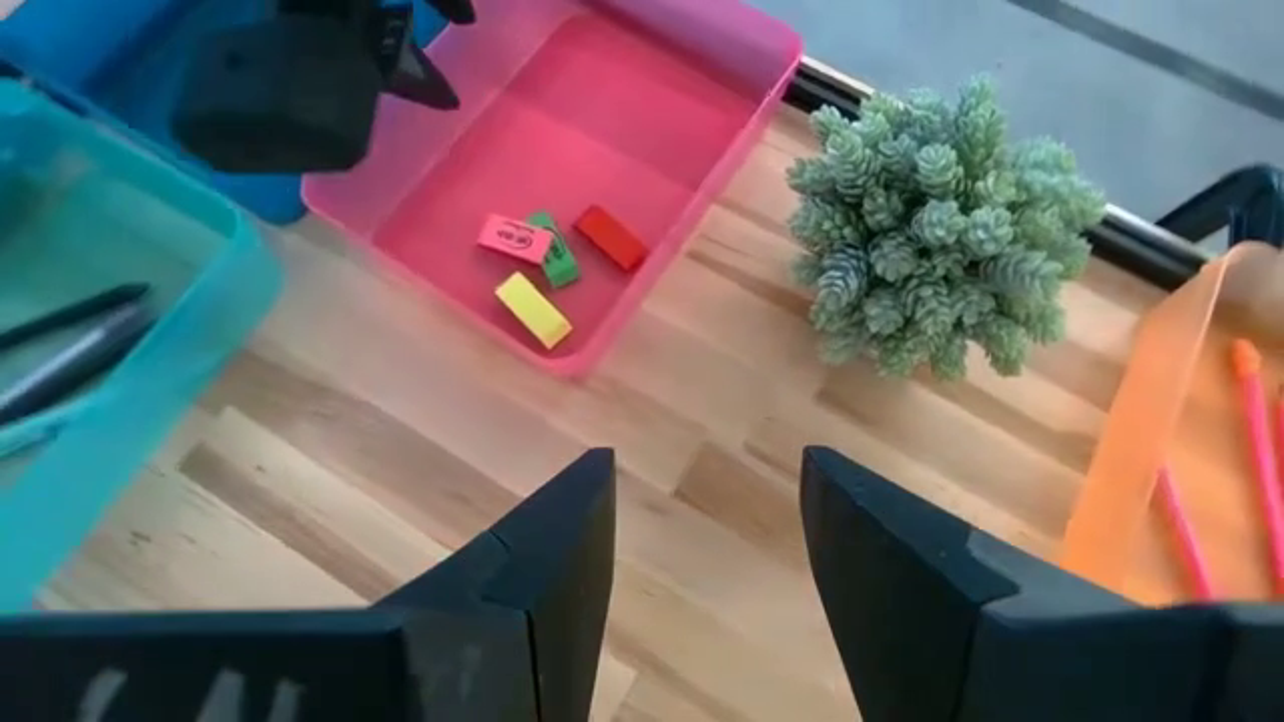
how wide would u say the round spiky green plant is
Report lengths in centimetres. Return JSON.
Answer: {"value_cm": 14.6}
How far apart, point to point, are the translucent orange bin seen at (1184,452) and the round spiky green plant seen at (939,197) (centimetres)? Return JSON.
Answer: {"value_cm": 24.9}
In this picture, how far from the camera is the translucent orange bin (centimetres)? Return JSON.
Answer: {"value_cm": 38.6}
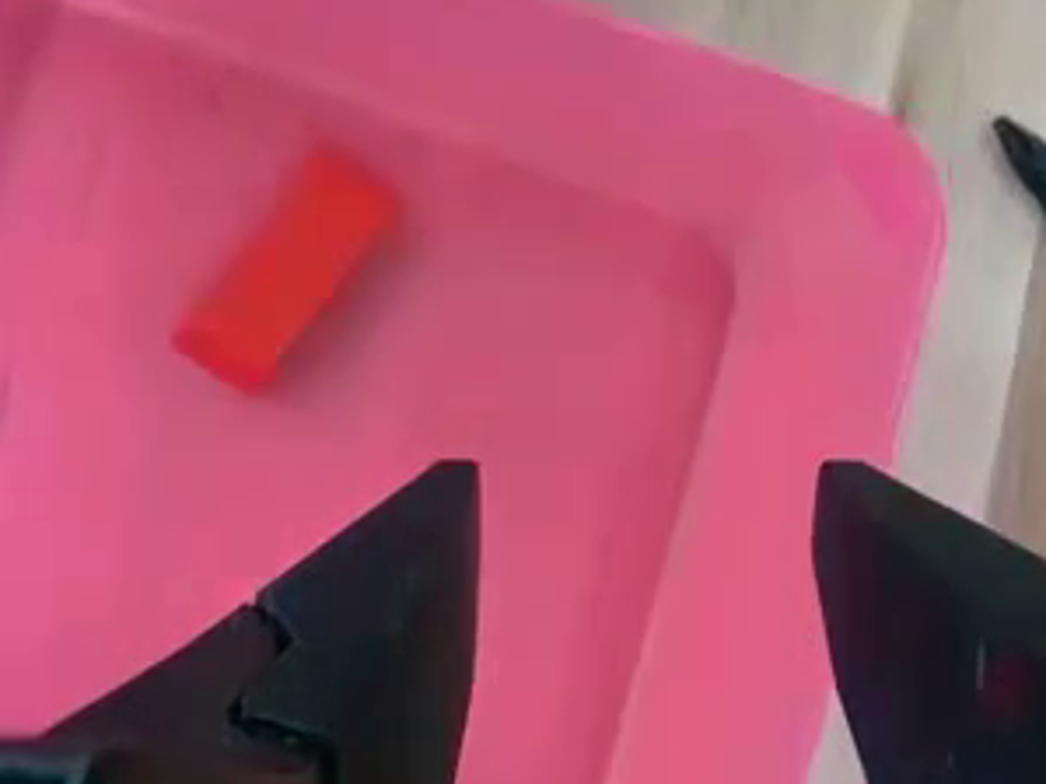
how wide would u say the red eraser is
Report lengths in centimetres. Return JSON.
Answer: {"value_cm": 1.9}
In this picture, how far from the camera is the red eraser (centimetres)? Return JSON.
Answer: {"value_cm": 22.6}
